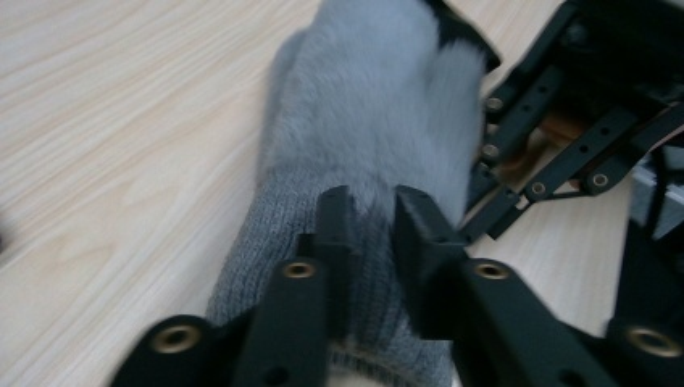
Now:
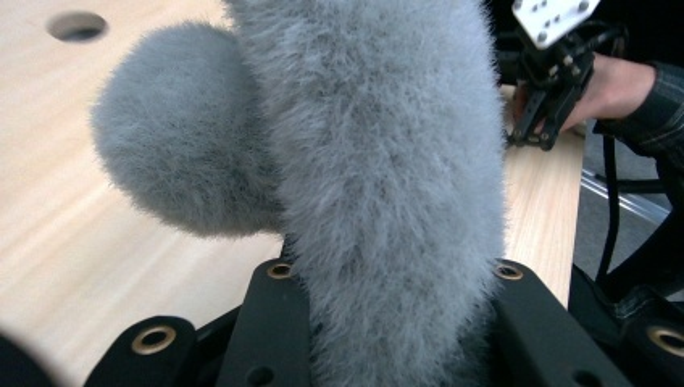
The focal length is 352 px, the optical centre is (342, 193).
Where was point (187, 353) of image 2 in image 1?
on the gripper
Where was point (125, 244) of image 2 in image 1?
[98, 103]
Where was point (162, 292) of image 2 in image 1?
[132, 153]
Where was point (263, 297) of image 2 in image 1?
on the gripper
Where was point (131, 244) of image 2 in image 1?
[105, 104]
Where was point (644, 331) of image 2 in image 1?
on the gripper
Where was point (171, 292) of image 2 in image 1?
[143, 154]
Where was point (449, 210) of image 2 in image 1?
moved
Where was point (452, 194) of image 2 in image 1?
moved
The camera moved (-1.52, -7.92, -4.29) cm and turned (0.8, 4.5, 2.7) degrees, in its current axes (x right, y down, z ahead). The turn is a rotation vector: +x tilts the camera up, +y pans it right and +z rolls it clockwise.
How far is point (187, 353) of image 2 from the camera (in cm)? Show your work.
Same point in image 1: it moves with the camera, so can't triangulate
Depth ≈ 5.8 cm
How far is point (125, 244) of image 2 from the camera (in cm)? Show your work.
Same point in image 1: (98, 103)
Lens distortion: small
Without the rotation = (98, 103) rotated by (-0.8, -4.5, -2.7) degrees = (51, 116)
Parallax in y = 116 - 244 = -128 px
Pixels from centre = 116 - 193 = -77 px
Depth = (focal length * move down - pixels from centre * move ahead) / parallax = (352 * (-7.92) - (-77) * (-4.29)) / (-128) = (-2787.84 - 330.33) / (-128) = -3118.17 / (-128) = 24.4 cm
